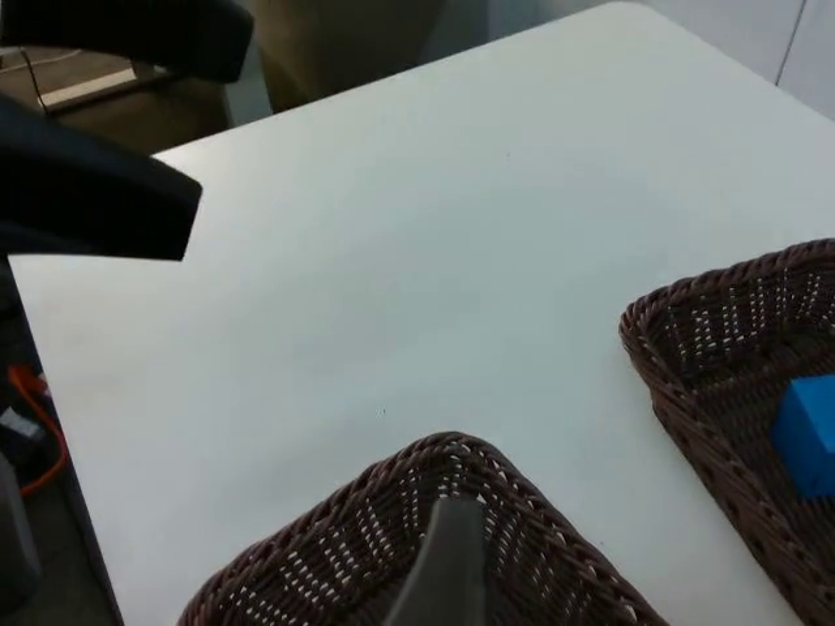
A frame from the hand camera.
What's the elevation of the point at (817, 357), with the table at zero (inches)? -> 0.6 inches
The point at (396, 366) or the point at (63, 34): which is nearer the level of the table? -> the point at (396, 366)
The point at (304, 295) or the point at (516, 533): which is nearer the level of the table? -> the point at (304, 295)
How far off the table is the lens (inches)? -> 17.2 inches
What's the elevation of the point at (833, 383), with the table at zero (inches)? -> 2.7 inches
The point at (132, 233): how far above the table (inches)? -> 11.8 inches
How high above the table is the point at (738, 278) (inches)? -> 2.8 inches
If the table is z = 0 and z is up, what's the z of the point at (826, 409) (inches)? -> 2.7 inches
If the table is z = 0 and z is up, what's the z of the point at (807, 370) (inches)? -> 0.6 inches
